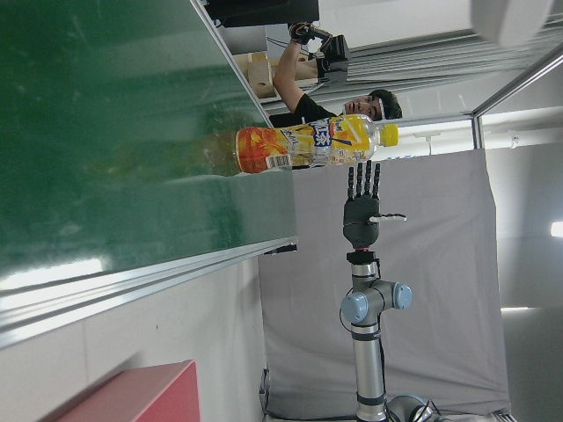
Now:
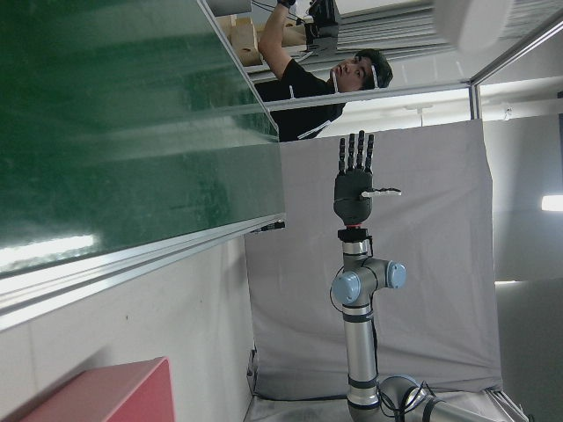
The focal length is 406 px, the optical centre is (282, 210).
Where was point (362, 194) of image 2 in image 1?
[370, 219]
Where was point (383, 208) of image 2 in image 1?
[390, 233]
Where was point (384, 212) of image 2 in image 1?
[392, 236]
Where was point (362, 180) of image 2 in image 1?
[370, 206]
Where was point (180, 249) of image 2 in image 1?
[216, 261]
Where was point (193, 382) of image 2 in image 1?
[211, 394]
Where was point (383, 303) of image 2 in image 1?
[391, 325]
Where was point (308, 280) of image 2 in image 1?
[318, 302]
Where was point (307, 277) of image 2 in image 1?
[317, 298]
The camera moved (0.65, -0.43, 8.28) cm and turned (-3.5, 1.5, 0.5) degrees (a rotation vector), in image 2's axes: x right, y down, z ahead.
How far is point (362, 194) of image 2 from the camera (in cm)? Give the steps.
Same point in image 1: (370, 219)
Lens distortion: small
With the camera's turn undone = (370, 219) rotated by (3.5, -1.5, -0.5) degrees = (359, 193)
Disparity in x = 359 - 362 = -3 px, too small to triangulate
Depth by eye ~ 117.7 cm
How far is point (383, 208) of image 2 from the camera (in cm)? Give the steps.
Same point in image 1: (390, 233)
Lens distortion: small
With the camera's turn undone = (390, 233) rotated by (3.5, -1.5, -0.5) degrees = (379, 207)
Disparity in x = 379 - 383 = -4 px, too small to triangulate
Depth by eye ~ 155.8 cm
